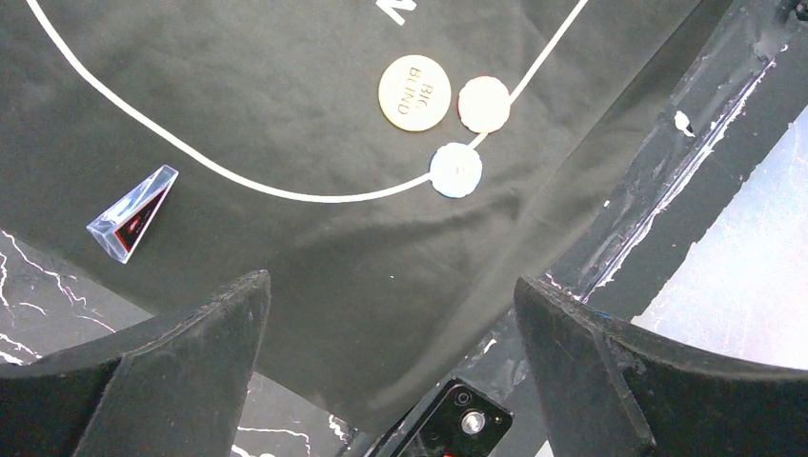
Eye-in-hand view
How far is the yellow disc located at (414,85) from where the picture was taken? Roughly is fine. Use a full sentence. The yellow disc located at (414,85) appears at a camera distance of 28 cm.
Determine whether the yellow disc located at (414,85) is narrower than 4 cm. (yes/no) no
